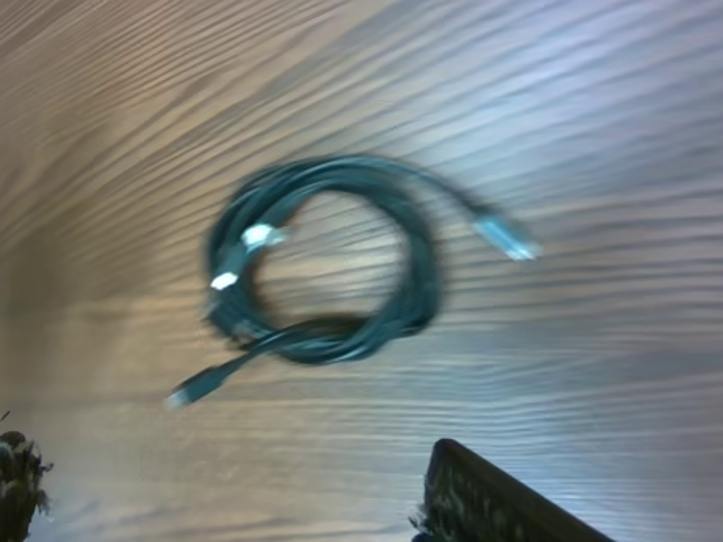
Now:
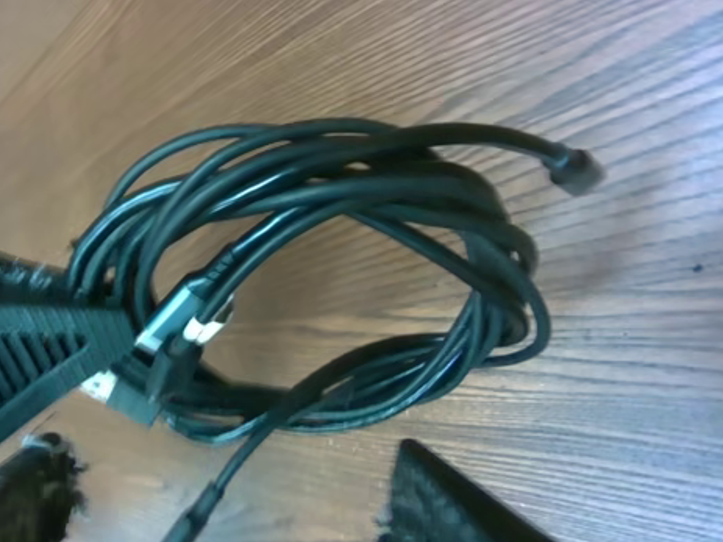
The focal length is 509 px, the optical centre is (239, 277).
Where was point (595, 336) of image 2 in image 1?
[325, 296]
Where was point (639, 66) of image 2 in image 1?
[330, 56]
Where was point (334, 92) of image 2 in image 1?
[93, 80]
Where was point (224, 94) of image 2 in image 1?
out of view
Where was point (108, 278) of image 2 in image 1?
moved
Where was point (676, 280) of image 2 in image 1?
[374, 240]
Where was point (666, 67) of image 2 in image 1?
[347, 58]
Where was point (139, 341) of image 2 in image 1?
moved
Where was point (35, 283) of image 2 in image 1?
moved
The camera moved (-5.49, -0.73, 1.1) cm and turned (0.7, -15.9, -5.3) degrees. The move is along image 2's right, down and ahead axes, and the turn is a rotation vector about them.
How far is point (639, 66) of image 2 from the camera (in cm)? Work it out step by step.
Same point in image 1: (330, 56)
Lens distortion: small
With the camera's turn undone = (330, 56) rotated by (-0.7, 15.9, 5.3) degrees = (509, 59)
Shift in x = 509 - 639 = -130 px
Pixels from centre = 509 - 239 = 270 px
Depth = (focal length × move right - pixels from centre × move ahead) / shift = (509 × (-5.49) - 270 × 1.1) / (-130) = (-2794.41 - 297) / (-130) = -3091.41 / (-130) = 23.8 cm
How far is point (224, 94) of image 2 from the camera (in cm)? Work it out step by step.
Same point in image 1: out of view, so can't triangulate
Estimated depth ≈ 42.6 cm
